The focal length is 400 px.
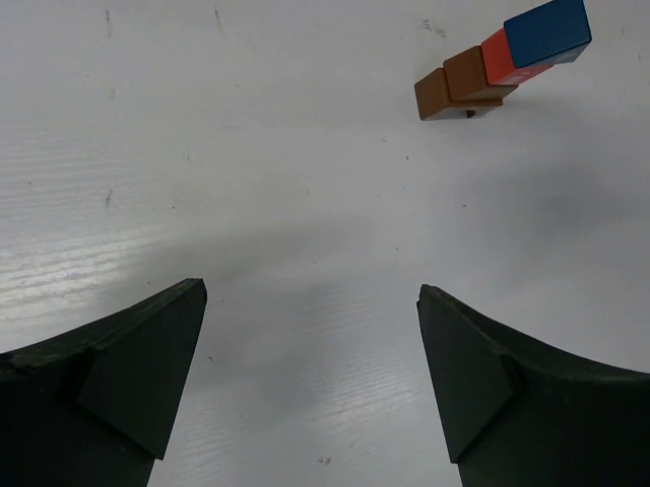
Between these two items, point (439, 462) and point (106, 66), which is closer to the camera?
point (106, 66)

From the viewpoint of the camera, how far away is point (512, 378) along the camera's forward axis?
0.075 m

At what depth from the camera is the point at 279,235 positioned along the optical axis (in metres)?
0.261

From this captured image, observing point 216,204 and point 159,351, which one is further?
point 216,204

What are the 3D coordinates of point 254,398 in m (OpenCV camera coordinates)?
(-0.044, 0.094, 0.247)

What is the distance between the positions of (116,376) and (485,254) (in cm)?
30.1

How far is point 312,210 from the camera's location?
0.271 m

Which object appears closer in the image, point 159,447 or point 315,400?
point 159,447

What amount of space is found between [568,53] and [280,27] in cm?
18.1

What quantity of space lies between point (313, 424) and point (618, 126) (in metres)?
0.425

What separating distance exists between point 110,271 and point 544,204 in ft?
1.162

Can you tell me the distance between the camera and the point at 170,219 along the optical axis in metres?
0.235

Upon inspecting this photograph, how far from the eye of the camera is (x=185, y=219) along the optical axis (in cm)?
23.8

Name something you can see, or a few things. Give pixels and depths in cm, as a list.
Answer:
- blue block [548, 30]: 22.8 cm

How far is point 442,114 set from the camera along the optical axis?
302 mm

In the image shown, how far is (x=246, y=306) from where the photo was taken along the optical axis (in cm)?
24.9

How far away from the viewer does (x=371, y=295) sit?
11.20 inches

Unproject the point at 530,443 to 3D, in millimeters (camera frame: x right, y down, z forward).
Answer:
(36, 34, 69)
